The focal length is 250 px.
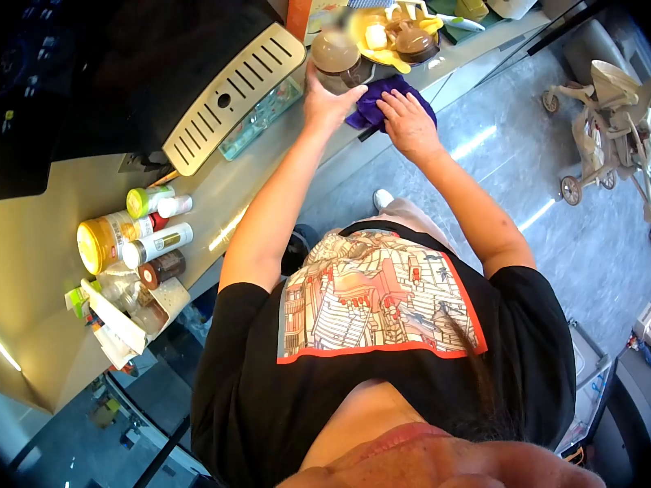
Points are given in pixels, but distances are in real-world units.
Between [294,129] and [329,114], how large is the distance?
14.0 centimetres

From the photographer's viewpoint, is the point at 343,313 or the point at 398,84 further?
the point at 398,84

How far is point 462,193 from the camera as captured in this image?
348 mm

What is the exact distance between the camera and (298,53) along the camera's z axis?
27.4 cm

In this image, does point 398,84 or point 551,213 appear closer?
point 398,84

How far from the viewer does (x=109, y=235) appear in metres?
0.396

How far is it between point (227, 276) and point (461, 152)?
1262 millimetres

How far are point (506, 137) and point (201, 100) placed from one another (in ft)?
4.619

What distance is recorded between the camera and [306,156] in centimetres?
35.9

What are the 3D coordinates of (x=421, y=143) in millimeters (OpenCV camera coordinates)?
(164, -173, 381)

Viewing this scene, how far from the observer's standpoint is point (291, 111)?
0.457m

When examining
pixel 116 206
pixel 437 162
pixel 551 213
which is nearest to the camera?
pixel 437 162

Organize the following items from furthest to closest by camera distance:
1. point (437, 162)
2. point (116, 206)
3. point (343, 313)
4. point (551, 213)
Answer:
point (551, 213) → point (116, 206) → point (437, 162) → point (343, 313)

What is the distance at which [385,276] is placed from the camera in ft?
0.899

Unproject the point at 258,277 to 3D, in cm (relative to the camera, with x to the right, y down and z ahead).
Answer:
(-8.8, 4.4, 32.0)

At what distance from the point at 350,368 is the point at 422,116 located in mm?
404

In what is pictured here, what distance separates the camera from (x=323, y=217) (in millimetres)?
1398

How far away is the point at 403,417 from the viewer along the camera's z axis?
14.2 cm

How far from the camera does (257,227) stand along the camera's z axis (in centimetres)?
33.8

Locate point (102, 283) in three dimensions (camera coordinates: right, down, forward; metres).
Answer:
(-0.651, 0.109, 0.508)

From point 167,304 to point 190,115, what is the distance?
48.3 cm

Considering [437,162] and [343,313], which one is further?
[437,162]

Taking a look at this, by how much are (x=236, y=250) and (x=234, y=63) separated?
287 millimetres
